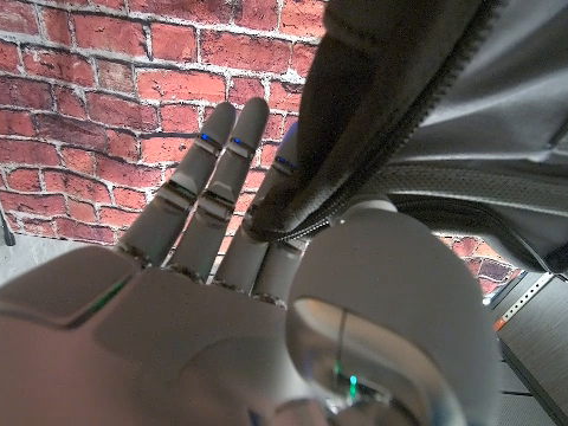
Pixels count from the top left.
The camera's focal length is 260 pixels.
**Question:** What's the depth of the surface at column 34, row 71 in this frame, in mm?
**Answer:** 565

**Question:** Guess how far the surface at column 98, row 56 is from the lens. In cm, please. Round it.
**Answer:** 53

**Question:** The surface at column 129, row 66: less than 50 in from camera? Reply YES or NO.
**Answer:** YES.

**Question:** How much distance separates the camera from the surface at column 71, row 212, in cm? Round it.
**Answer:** 71

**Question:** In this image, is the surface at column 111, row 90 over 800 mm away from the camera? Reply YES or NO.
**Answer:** NO.

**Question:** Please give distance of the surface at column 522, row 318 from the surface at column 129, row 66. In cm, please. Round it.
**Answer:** 249

